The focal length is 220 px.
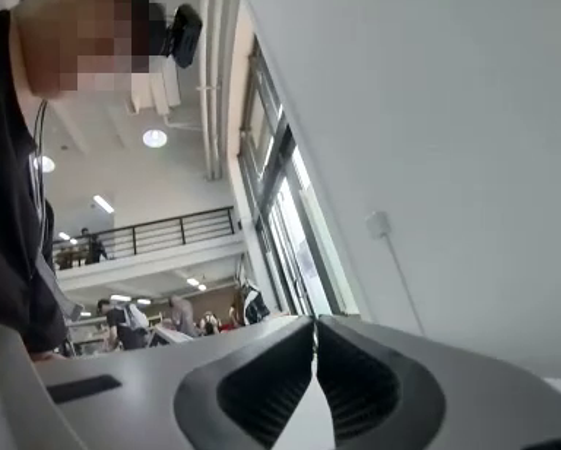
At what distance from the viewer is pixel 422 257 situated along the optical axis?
2.121 feet

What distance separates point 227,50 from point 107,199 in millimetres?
4511

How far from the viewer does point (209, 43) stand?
9.289ft

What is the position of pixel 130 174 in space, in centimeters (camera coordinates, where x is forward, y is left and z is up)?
(516.0, 388.4, 121.4)

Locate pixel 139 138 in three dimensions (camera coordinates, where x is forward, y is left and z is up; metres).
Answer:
(4.896, 3.574, 2.075)

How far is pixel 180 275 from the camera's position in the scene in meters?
5.514

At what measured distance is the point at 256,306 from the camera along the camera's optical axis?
12.643 ft

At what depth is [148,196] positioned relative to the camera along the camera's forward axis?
5163mm

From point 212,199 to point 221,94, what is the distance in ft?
8.431

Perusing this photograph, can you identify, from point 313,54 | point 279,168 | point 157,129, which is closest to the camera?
point 313,54

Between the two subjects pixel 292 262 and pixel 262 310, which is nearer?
pixel 292 262

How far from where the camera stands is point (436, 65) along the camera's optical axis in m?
0.427

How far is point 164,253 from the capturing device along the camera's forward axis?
4.916 meters

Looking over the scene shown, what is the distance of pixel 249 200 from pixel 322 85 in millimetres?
3850

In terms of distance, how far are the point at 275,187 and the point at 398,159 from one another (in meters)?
2.384

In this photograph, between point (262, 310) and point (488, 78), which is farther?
point (262, 310)

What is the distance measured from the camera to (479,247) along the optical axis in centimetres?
44.4

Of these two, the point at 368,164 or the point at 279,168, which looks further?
the point at 279,168

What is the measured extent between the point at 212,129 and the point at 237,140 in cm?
59.1

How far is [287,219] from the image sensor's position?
111.06 inches

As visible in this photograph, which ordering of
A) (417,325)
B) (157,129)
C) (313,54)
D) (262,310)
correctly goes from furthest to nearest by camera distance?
(157,129)
(262,310)
(313,54)
(417,325)

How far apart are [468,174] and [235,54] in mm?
3765

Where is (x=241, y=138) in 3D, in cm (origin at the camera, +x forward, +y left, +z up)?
(456.7, 87.0, 186.3)
